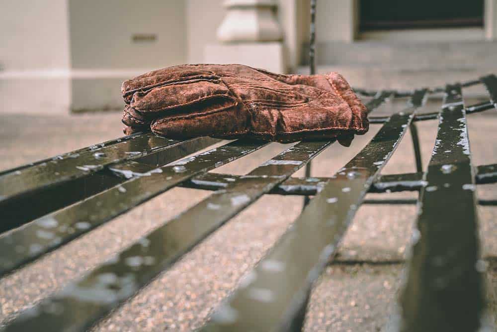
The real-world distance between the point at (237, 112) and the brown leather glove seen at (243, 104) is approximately 1.3 cm.
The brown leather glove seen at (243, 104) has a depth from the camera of 71.9 cm.
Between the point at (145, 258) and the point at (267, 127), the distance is 30.2 cm.
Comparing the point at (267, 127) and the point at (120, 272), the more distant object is the point at (267, 127).
